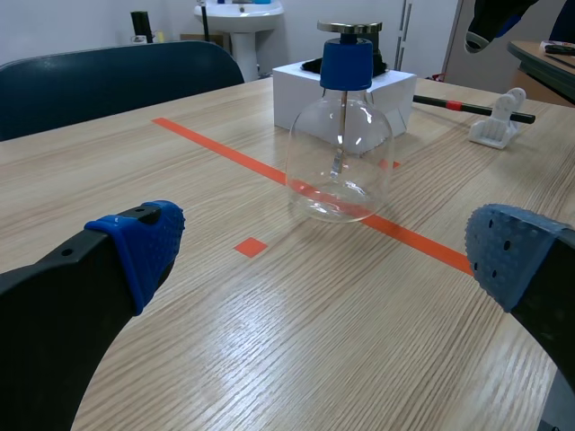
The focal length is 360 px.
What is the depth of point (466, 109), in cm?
51.5
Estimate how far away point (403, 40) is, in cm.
252.3
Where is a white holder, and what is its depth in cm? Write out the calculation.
Position in the image: (494, 132)
Edge pixels: (492, 111), (516, 133)
Span in the image = √((516 - 492)² + (133 - 111)²) = 33 px
True span ≈ 4.3 cm
Distance from the camera = focal length · true span / span in the image = 360 · 4.3 / 33 = 46.9 cm
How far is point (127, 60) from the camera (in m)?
0.602
